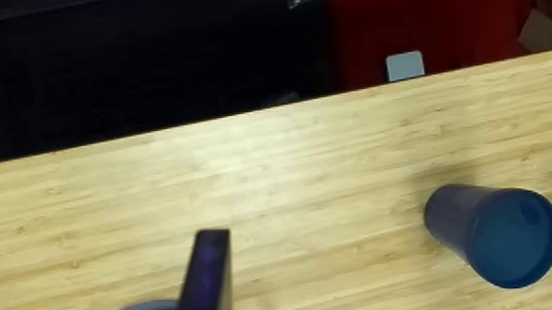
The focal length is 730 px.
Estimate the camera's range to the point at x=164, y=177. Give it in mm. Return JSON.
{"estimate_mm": 645}

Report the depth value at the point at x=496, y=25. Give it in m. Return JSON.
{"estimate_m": 1.601}

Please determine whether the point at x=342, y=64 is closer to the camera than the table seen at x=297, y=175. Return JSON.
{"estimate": false}

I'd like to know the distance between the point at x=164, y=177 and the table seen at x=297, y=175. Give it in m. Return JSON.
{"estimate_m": 0.122}

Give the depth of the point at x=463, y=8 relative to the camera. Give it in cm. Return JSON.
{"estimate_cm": 157.7}

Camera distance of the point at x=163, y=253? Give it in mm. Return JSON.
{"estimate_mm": 652}

